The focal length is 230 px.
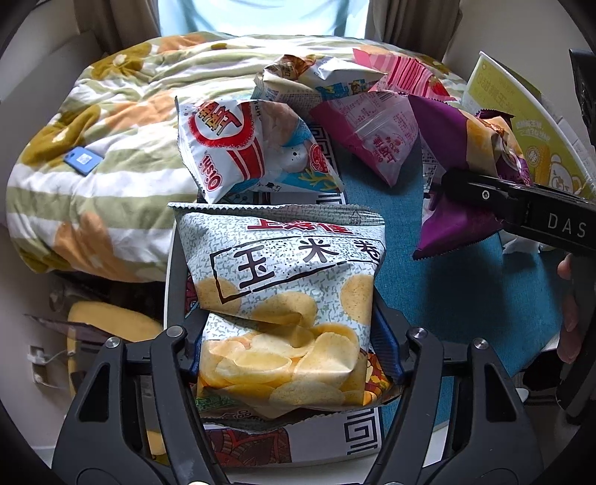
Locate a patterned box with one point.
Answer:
(328, 433)

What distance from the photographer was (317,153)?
160mm

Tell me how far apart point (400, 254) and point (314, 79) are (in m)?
0.170

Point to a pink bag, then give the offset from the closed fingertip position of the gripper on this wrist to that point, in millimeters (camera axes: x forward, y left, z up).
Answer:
[376, 138], offset (54, -71, 115)

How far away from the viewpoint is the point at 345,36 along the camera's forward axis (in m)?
1.055

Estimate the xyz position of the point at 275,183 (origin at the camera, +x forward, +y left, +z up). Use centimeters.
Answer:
(15.6, 1.5, 3.2)

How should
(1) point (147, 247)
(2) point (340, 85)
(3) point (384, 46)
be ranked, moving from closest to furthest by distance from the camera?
1. (2) point (340, 85)
2. (1) point (147, 247)
3. (3) point (384, 46)

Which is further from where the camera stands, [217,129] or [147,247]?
[147,247]

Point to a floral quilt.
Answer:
(104, 142)

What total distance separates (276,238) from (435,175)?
12.2 centimetres

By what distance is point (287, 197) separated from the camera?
0.176m

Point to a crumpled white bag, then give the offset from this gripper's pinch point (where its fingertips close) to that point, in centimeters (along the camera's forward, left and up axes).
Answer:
[317, 78], offset (4.6, -1.8, 17.2)

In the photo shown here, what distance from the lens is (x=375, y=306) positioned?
0.286ft

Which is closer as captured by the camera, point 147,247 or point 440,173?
point 440,173

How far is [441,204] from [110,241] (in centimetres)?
56.4

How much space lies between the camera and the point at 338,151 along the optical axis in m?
0.217

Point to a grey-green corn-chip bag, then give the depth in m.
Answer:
[283,291], 0.071 m

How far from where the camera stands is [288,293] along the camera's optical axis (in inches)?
2.80

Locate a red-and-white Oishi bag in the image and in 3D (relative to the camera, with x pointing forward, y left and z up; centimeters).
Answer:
(246, 149), at (12.5, 3.0, 4.6)

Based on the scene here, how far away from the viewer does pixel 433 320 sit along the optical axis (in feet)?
0.466

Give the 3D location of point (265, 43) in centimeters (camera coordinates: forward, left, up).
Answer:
(71.6, 13.5, 77.2)

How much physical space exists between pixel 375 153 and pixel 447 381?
20.1cm

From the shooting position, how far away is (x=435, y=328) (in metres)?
0.139
